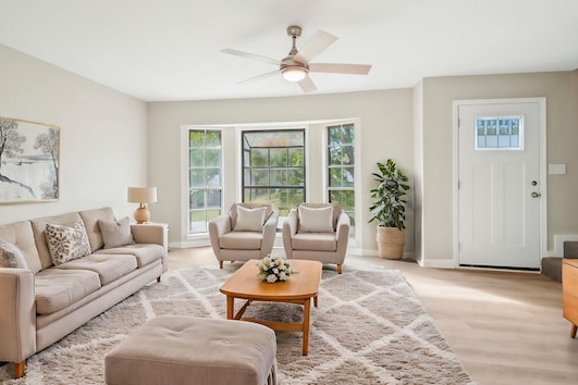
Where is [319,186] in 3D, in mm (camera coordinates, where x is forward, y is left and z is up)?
(5730, -534, 111)

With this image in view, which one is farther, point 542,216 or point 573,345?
point 542,216

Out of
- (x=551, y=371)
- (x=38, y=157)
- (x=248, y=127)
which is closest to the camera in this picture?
(x=551, y=371)

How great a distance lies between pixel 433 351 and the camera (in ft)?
7.92

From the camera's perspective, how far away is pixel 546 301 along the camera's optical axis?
133 inches

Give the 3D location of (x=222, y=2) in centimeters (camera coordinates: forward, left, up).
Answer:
(247, 51, 146)

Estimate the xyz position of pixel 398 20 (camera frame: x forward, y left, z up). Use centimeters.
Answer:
(279, -96, 150)

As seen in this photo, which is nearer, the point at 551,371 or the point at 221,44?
the point at 551,371

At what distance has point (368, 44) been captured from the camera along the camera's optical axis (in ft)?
10.8

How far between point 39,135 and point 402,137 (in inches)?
187

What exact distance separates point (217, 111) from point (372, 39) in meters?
3.27

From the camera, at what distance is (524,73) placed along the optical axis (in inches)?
169

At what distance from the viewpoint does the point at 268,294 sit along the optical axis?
252 centimetres

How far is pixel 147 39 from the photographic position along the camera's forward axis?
10.3ft

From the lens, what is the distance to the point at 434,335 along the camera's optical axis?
8.70 feet

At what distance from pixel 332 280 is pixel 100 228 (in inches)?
112

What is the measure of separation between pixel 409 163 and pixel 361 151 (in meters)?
0.76

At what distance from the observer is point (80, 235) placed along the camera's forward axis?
3.48 meters

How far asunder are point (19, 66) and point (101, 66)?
79 cm

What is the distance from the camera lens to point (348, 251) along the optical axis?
5.40 metres

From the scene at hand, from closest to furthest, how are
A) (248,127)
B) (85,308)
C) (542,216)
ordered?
(85,308)
(542,216)
(248,127)

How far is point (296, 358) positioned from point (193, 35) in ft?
9.49

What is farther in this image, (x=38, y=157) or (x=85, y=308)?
(x=38, y=157)
